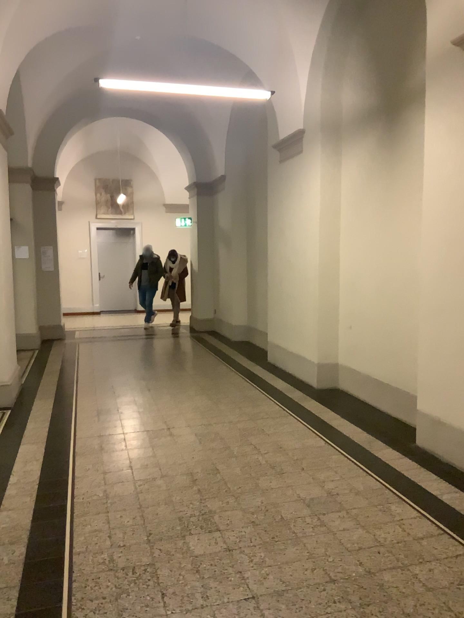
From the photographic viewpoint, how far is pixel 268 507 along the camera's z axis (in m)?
3.18

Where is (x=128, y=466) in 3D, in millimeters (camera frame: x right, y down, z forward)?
(-754, 1201, 3777)

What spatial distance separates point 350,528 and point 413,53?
4.07 m

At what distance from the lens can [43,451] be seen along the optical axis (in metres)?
4.03

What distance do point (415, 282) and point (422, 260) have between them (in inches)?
11.6

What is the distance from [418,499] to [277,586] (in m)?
1.28

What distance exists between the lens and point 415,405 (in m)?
4.29

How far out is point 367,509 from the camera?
313 cm

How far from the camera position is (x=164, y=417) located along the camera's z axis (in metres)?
4.83

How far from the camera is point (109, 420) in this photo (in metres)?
4.72

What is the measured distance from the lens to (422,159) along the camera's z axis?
13.2 ft

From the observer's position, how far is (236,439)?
14.2 ft

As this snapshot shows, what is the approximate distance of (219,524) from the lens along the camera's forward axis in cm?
298

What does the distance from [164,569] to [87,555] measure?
1.44 ft

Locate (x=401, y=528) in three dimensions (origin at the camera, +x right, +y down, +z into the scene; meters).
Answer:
(0.96, 1.28, 2.91)

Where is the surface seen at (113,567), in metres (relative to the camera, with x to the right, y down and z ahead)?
(-0.59, 1.33, 2.58)

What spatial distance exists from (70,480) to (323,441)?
79.1 inches
